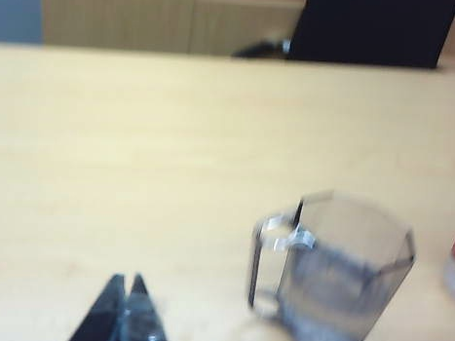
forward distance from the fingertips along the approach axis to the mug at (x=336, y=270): 14.4cm.
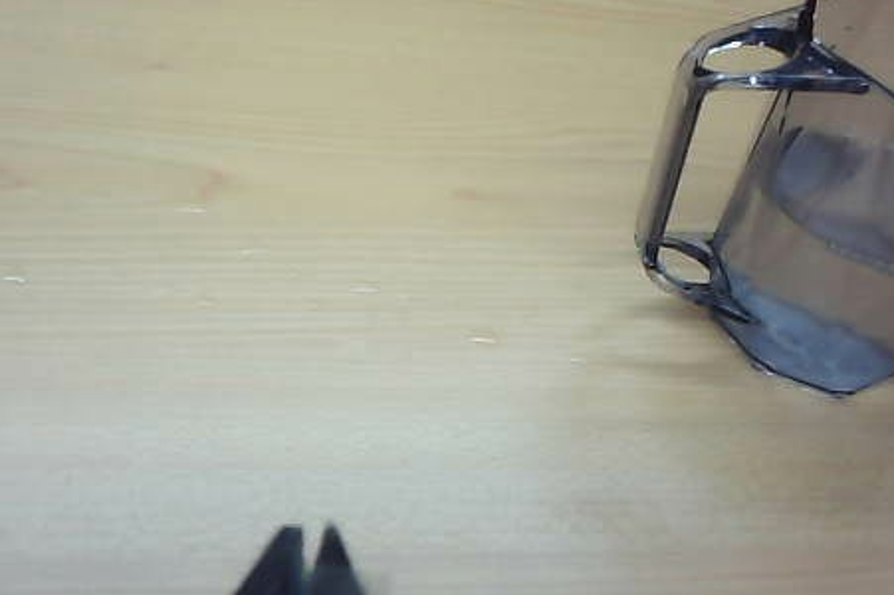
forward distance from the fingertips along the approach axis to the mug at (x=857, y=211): 14.8cm.
